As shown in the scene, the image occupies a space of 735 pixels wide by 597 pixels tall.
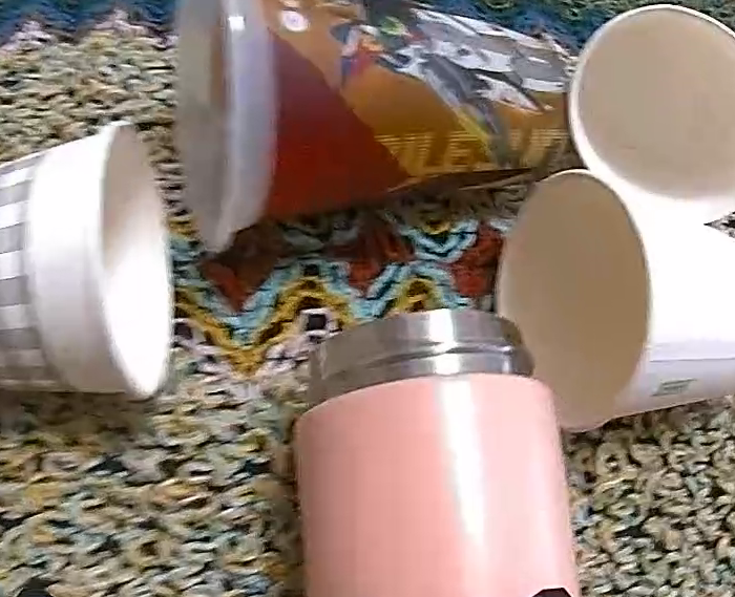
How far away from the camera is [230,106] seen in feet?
0.473

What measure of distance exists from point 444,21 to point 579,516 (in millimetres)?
154

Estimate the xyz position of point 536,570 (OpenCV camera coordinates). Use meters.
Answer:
(0.035, 0.053, 0.118)

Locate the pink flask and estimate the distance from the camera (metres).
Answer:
[431,562], 0.116 metres

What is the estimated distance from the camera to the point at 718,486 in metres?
0.201

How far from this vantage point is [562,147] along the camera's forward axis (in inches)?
7.95

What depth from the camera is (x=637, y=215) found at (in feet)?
0.497

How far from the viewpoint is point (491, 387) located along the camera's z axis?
13.2 centimetres

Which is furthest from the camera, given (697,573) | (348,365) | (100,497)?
(697,573)

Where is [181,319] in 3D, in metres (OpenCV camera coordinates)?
(-0.057, 0.006, 0.192)

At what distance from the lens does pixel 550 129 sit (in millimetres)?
195

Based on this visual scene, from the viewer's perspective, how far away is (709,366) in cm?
16.4

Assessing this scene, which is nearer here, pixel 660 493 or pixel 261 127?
pixel 261 127

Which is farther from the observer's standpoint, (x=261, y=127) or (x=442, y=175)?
(x=442, y=175)

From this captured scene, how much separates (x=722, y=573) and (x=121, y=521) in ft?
0.659

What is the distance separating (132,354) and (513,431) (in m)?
0.098

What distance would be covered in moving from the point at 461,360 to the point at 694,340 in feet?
0.229

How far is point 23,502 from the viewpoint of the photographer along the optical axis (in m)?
0.156
